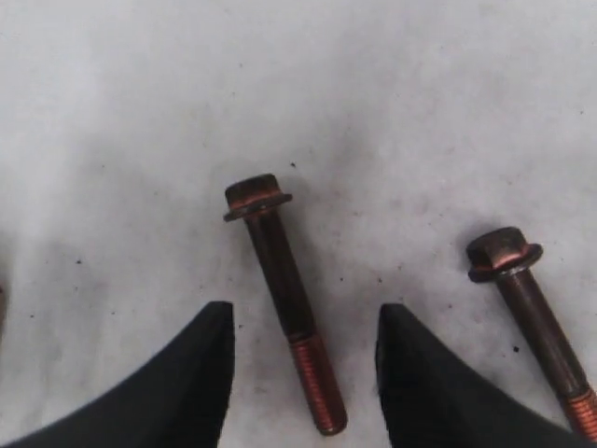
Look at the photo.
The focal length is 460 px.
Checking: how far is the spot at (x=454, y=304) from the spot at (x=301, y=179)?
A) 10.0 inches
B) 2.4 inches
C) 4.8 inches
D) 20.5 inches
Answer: B
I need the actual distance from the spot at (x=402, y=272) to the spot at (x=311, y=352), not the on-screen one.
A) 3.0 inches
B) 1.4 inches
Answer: B
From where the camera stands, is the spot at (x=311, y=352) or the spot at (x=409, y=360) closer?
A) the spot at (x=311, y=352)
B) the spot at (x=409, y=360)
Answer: B
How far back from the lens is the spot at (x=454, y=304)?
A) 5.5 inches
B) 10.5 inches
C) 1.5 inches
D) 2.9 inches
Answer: A
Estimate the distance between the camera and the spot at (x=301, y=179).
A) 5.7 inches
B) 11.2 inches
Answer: A
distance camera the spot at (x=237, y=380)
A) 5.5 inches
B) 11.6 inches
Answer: A
